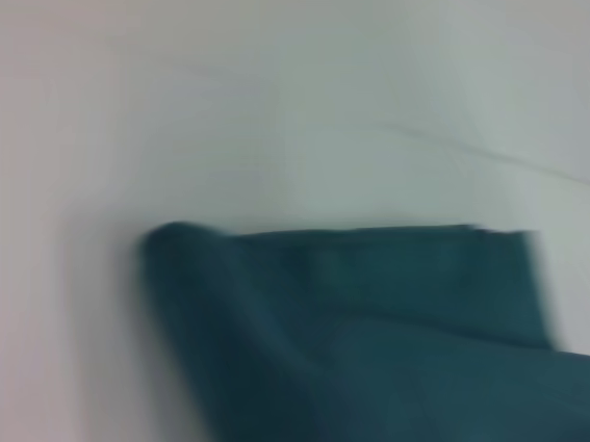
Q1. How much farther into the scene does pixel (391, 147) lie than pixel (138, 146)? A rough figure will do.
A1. Roughly 0.12 metres.

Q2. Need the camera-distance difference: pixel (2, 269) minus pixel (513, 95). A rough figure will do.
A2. Roughly -0.32 metres.

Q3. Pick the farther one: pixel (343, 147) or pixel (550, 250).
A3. Pixel (550, 250).

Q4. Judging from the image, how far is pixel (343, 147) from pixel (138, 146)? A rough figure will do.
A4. Roughly 0.14 metres.

